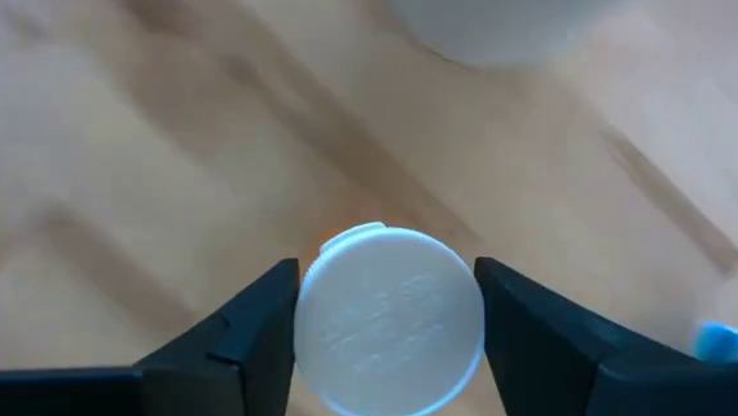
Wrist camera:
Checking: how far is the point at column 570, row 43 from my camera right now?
approximately 0.165 metres
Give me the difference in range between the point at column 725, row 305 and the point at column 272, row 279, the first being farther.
approximately 0.080 metres
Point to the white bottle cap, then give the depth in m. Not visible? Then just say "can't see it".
column 389, row 328, 0.090 metres
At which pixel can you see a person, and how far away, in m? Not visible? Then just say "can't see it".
can't see it
